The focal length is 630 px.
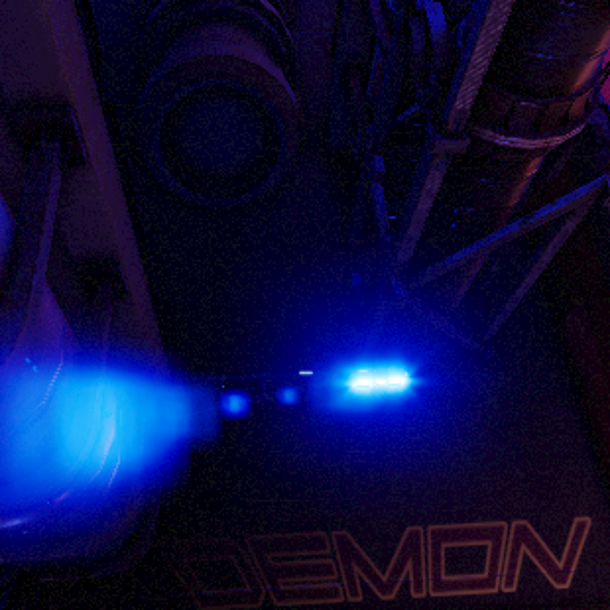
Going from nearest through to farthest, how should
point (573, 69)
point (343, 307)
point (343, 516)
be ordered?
1. point (573, 69)
2. point (343, 516)
3. point (343, 307)

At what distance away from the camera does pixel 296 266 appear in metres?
11.7

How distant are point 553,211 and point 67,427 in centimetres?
581

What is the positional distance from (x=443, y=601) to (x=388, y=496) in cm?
163

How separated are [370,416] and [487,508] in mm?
2214

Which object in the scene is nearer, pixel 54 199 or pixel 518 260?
pixel 54 199

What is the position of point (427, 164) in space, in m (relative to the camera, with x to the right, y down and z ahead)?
(1.28, -1.43, 7.10)

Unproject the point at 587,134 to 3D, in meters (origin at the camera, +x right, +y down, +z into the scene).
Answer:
(3.17, -1.84, 7.74)

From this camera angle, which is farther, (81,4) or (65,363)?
(81,4)

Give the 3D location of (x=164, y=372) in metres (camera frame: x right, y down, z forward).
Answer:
(-1.74, 0.86, 7.58)

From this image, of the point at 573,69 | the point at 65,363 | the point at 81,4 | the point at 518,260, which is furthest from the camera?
the point at 518,260

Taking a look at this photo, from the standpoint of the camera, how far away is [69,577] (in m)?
6.94

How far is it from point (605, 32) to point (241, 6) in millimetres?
6901

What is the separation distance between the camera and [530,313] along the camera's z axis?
37.5ft

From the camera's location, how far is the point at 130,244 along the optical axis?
5555mm

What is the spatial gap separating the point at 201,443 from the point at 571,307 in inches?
254

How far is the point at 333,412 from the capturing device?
9951 mm

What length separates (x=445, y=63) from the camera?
6.89 metres

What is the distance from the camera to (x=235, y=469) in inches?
364

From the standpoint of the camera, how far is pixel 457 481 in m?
9.42

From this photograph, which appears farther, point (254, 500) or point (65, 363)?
point (254, 500)

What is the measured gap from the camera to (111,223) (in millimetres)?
4667

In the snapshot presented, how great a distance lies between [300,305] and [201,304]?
172 cm
